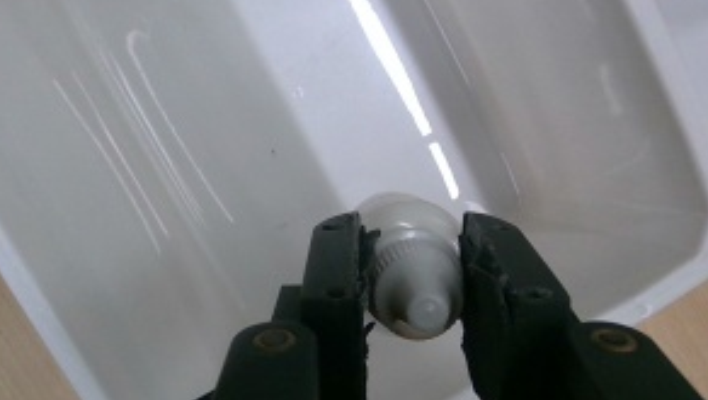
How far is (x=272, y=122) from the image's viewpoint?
10.16 inches

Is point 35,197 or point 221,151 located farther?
point 221,151

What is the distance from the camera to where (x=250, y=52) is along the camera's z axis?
0.842ft

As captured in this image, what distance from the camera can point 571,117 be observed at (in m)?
0.205

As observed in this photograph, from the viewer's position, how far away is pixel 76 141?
230 millimetres

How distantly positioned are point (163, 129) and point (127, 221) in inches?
1.87

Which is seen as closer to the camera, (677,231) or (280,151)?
(677,231)

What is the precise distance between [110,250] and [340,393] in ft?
0.480

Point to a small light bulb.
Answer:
[415, 296]

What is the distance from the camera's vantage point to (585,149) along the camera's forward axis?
20.1cm

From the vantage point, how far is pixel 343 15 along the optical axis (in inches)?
10.12

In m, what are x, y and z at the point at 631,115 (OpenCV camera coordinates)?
(0.086, -0.026, 0.162)

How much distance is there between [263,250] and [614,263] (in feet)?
0.524

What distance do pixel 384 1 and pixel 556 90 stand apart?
0.316 feet

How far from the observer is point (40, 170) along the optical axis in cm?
17.6

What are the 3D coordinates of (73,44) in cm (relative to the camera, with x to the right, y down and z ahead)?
(-13.0, -7.2, 25.2)

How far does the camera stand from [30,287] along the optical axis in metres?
0.137

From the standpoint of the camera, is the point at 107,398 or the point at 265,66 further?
the point at 265,66
